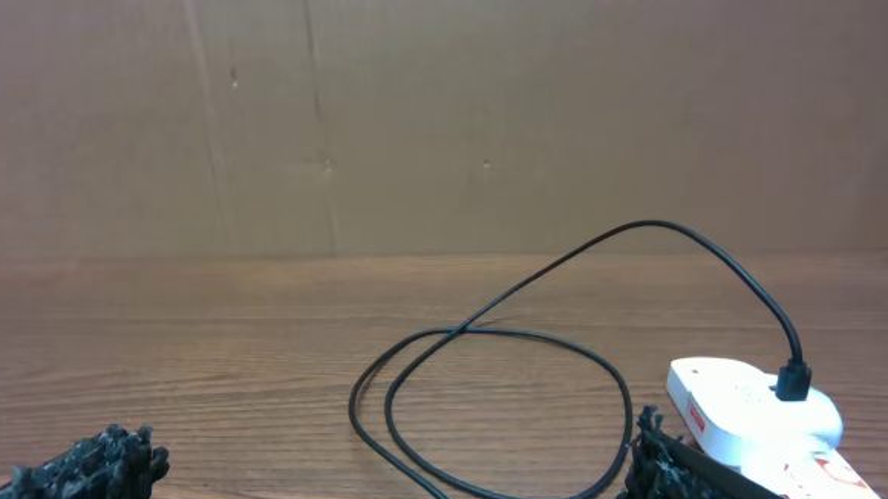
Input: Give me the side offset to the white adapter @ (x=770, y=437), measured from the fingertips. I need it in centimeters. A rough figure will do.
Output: right: 20
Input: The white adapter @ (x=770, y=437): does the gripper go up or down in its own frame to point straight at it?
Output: down
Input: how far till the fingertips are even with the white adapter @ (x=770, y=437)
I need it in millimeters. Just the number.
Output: 134
